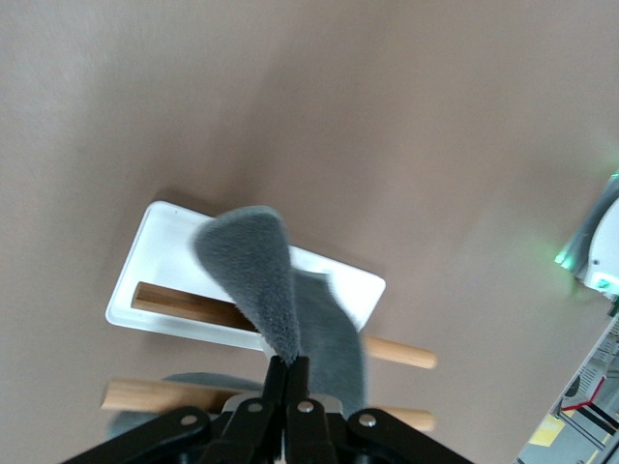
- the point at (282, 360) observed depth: 15.3 cm.
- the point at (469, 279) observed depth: 46.2 cm.
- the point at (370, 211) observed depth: 36.7 cm.
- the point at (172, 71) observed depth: 25.9 cm.
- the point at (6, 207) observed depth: 24.9 cm.
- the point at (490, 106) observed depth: 38.0 cm.
